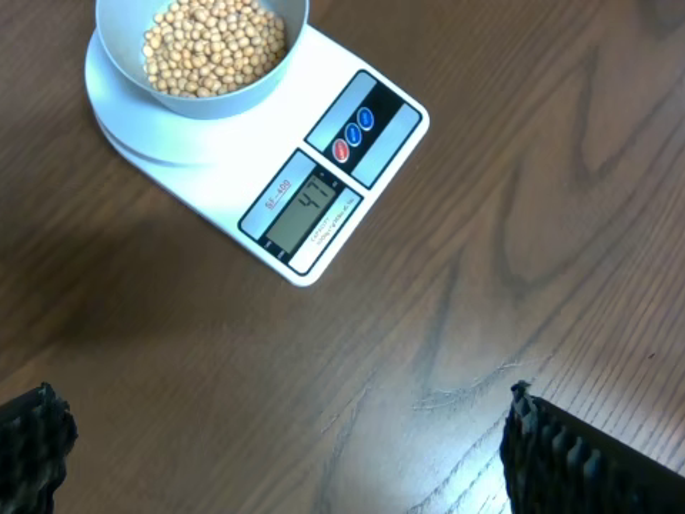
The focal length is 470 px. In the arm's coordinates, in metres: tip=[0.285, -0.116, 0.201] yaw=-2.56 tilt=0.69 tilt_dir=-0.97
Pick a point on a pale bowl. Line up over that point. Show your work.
Pale bowl: at (116, 42)
Where the gripper would land: (292, 384)
Offset right in the picture ~ -0.102 m
Offset up in the picture ~ 0.190 m
Picture right, in the arm's axes = (cos(yaw), sin(yaw)) = (cos(-2.56), sin(-2.56)) = (-0.836, -0.549)
Picture up, in the arm's axes = (-sin(yaw), cos(yaw)) = (0.549, -0.836)
Move = offset right * picture right + offset up * picture up = -0.102 * (-0.836, -0.549) + 0.190 * (0.549, -0.836) = (0.190, -0.103) m
New position = tip + move = (0.285, -0.116) + (0.190, -0.103) = (0.475, -0.219) m
Distance to move = sqrt(0.190**2 + (-0.103)**2) = 0.216 m
Already lined up (within 0.02 m)? 0.216 >= 0.02, so no
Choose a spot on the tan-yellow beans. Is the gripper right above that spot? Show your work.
Tan-yellow beans: at (211, 42)
Where the gripper would land: (292, 384)
Offset right in the picture ~ -0.051 m
Offset up in the picture ~ 0.206 m
Picture right, in the arm's axes = (cos(yaw), sin(yaw)) = (cos(-2.56), sin(-2.56)) = (-0.836, -0.549)
Picture up, in the arm's axes = (-sin(yaw), cos(yaw)) = (0.549, -0.836)
Move = offset right * picture right + offset up * picture up = -0.051 * (-0.836, -0.549) + 0.206 * (0.549, -0.836) = (0.156, -0.144) m
New position = tip + move = (0.285, -0.116) + (0.156, -0.144) = (0.441, -0.260) m
Distance to move = sqrt(0.156**2 + (-0.144)**2) = 0.212 m
Lined up (within 0.02 m)? 0.212 >= 0.02, so no
